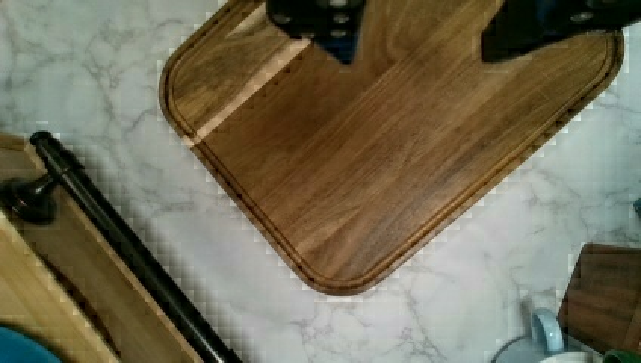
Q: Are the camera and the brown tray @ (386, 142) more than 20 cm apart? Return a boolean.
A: True
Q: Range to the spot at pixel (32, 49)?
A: I'd estimate 51.5 cm.
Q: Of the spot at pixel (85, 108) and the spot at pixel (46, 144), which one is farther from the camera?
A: The spot at pixel (85, 108) is more distant.
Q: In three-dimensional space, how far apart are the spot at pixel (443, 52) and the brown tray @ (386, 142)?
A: About 10.5 cm, straight-line.
